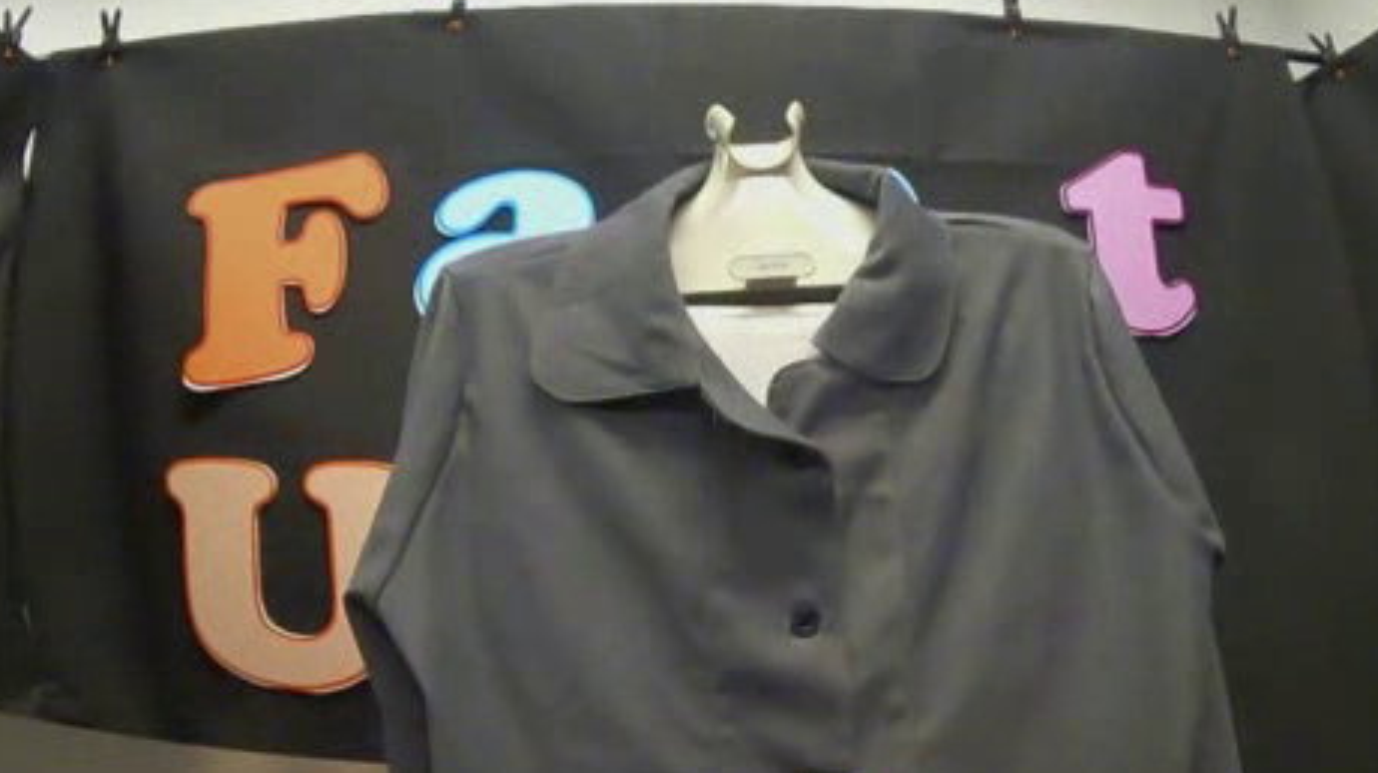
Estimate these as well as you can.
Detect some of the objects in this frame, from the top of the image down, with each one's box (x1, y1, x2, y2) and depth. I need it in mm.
1. white clothes hanger: [668, 102, 878, 306], 599 mm
2. pink letter: [1060, 150, 1195, 339], 1285 mm
3. orange letter: [183, 153, 389, 392], 1197 mm
4. blue letter: [413, 168, 596, 315], 1242 mm
5. orange letter: [165, 458, 392, 695], 1136 mm

